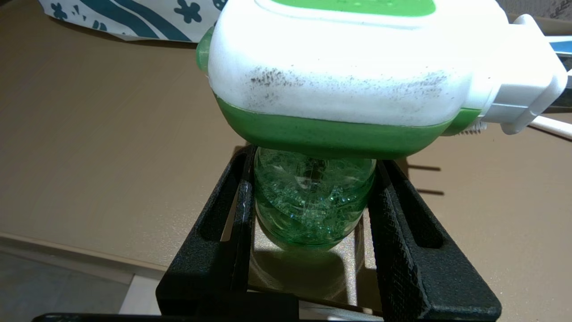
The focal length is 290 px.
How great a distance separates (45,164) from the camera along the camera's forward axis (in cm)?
15.0

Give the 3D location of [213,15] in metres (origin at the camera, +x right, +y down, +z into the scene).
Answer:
(-0.045, -0.093, 0.176)

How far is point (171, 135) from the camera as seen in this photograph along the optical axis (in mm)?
159

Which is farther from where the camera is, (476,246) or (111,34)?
(111,34)

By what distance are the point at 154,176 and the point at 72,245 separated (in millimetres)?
47

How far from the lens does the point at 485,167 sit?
5.92 inches

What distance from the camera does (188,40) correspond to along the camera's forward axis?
18.4cm

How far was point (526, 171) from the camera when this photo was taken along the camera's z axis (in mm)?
149

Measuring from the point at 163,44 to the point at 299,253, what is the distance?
6.33 inches

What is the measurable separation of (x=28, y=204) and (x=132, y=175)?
0.050m

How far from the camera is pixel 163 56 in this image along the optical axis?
18.6cm

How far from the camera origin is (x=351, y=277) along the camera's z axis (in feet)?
0.409

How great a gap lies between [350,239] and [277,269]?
0.036 meters

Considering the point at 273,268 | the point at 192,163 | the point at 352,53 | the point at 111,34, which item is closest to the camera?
the point at 352,53

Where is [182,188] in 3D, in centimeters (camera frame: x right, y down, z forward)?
(-5.2, 1.1, 14.5)

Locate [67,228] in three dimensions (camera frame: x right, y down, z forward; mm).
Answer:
(-103, 29, 135)

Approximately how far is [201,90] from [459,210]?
155 mm

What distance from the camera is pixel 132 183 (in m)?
0.146

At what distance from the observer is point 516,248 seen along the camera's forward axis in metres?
0.131

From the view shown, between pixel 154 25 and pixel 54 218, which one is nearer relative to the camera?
pixel 54 218

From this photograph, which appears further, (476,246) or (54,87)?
(54,87)

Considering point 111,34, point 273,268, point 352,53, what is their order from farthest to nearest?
1. point 111,34
2. point 273,268
3. point 352,53

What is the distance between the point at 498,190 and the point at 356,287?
0.294 ft
